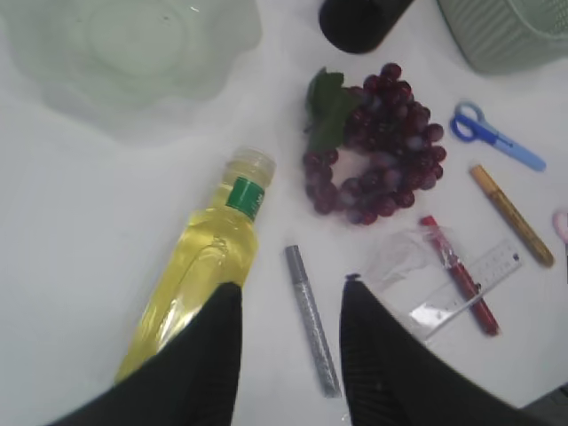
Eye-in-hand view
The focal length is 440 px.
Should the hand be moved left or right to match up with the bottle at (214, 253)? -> Left, no doubt.
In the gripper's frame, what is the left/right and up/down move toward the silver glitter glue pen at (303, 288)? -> You'd move 0.013 meters right and 0.136 meters down.
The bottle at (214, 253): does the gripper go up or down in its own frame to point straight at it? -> The gripper should go down.
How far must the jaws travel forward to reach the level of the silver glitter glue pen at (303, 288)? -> Close to 0.224 meters.
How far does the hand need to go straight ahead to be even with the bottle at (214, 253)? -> Around 0.185 meters to go.
